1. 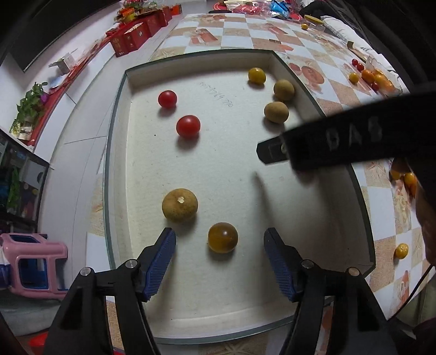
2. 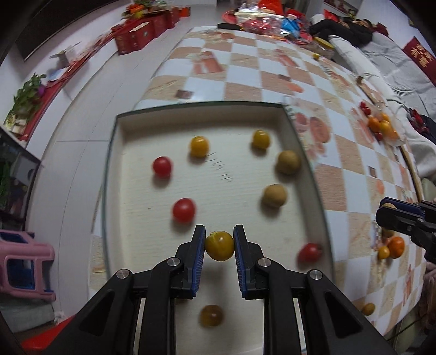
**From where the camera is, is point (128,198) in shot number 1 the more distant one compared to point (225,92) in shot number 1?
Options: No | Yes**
No

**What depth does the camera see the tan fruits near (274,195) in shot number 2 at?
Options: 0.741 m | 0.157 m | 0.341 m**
0.157 m

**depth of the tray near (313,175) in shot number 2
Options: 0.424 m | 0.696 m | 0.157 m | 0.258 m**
0.157 m

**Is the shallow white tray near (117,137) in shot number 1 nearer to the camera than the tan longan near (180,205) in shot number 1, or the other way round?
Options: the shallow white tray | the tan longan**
the tan longan

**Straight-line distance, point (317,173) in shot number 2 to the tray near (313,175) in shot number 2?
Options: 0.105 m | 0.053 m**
0.053 m

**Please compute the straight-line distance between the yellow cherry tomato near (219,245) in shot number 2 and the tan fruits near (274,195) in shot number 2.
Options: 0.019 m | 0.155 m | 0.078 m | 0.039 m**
0.078 m

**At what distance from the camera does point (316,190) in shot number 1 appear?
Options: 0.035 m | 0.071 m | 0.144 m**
0.144 m

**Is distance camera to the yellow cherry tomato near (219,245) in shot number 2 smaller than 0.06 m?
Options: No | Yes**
No

